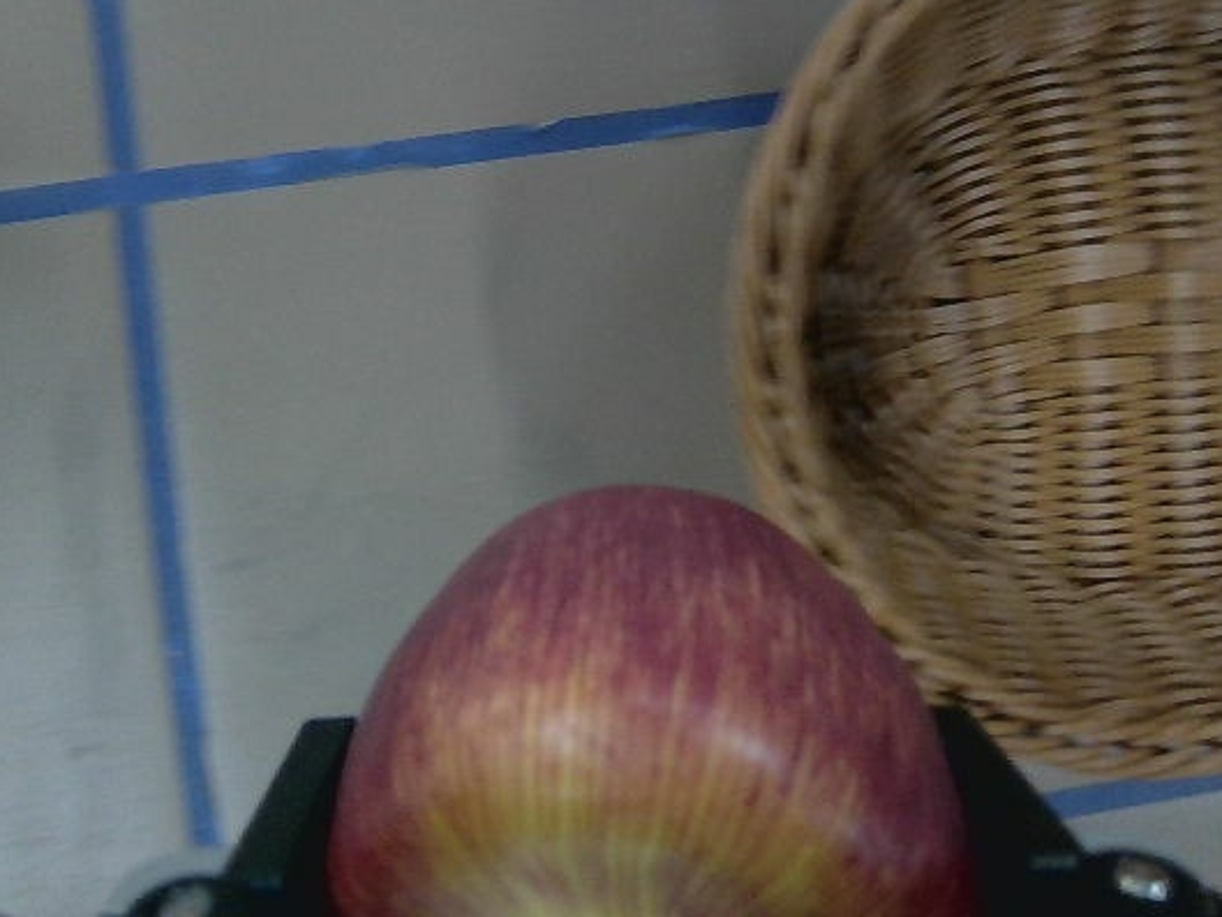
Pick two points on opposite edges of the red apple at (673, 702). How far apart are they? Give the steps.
Actual size ~ 6.7 cm
Edges: (368, 702), (920, 702)
Size in pixels = 920 - 368 = 552 px
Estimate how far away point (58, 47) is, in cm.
32.1
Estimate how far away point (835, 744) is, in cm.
11.5
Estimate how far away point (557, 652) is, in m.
0.120
